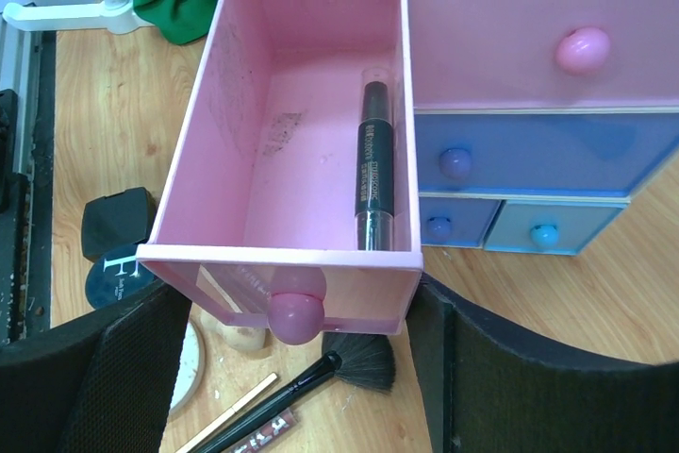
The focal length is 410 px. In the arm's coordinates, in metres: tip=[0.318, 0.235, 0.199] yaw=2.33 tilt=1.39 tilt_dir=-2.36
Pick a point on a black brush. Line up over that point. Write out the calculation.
Black brush: at (356, 359)
Spot straight below the gripper: (331, 369)
Gap right in the image ≈ 0.019 m
Gap up in the image ≈ 0.007 m
Image right, in the arm's axes = (cos(yaw), sin(yaw)) = (cos(2.33), sin(2.33)) = (-0.688, 0.725)
Image up, in the arm's axes = (-sin(yaw), cos(yaw)) = (-0.725, -0.688)
Move = gap right × image right + gap up × image up = 0.019 × (-0.688, 0.725) + 0.007 × (-0.725, -0.688) = (-0.018, 0.009) m
Goal = tip + move = (0.318, 0.235) + (-0.018, 0.009) = (0.300, 0.244) m
Length of the move = √((-0.018)² + 0.009²) = 0.02012 m
Already lined up (within 0.02 m)? 0.02012 ≥ 0.02, so no
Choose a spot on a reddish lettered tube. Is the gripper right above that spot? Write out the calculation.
Reddish lettered tube: at (279, 425)
Spot straight below the gripper: (331, 369)
Gap right in the image ≈ -0.038 m
Gap up in the image ≈ -0.037 m
Image right, in the arm's axes = (cos(yaw), sin(yaw)) = (cos(2.33), sin(2.33)) = (-0.688, 0.725)
Image up, in the arm's axes = (-sin(yaw), cos(yaw)) = (-0.725, -0.688)
Move = gap right × image right + gap up × image up = -0.038 × (-0.688, 0.725) + (-0.037) × (-0.725, -0.688) = (0.053, -0.002) m
Goal = tip + move = (0.318, 0.235) + (0.053, -0.002) = (0.371, 0.233) m
Length of the move = √(0.053² + (-0.002)²) = 0.053 m
Lined up (within 0.02 m)? 0.053 ≥ 0.02, so no
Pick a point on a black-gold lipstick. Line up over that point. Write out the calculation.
Black-gold lipstick: at (376, 132)
Spot straight below the gripper: (331, 369)
Gap right in the image ≈ 0.032 m
Gap up in the image ≈ 0.062 m
Image right, in the arm's axes = (cos(yaw), sin(yaw)) = (cos(2.33), sin(2.33)) = (-0.688, 0.725)
Image up, in the arm's axes = (-sin(yaw), cos(yaw)) = (-0.725, -0.688)
Move = gap right × image right + gap up × image up = 0.032 × (-0.688, 0.725) + 0.062 × (-0.725, -0.688) = (-0.067, -0.019) m
Goal = tip + move = (0.318, 0.235) + (-0.067, -0.019) = (0.251, 0.216) m
Length of the move = √((-0.067)² + (-0.019)²) = 0.070 m
Already lined up (within 0.02 m)? 0.070 ≥ 0.02, so no
